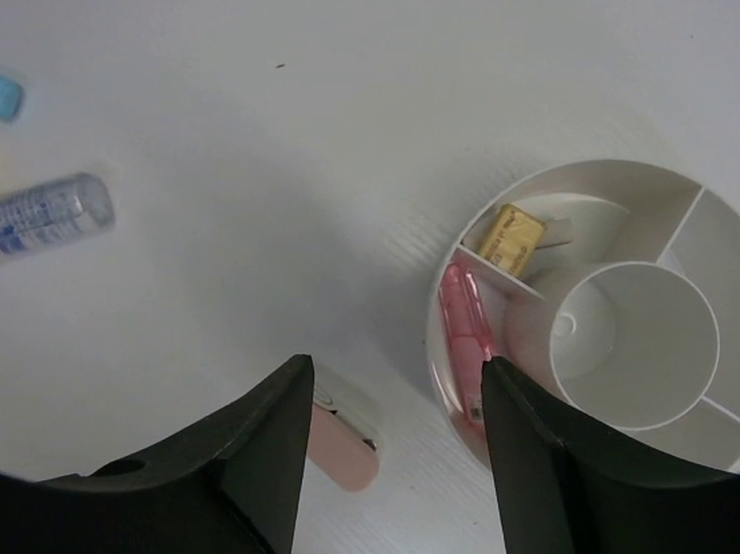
If I push the yellowish block located at column 513, row 236 from its right side, will it move away from the centre or toward the centre of the photo? toward the centre
Bucketing x into two bins where bin 0 is the left half, which does the yellowish block located at column 513, row 236 fall in, column 0 or column 1? column 1
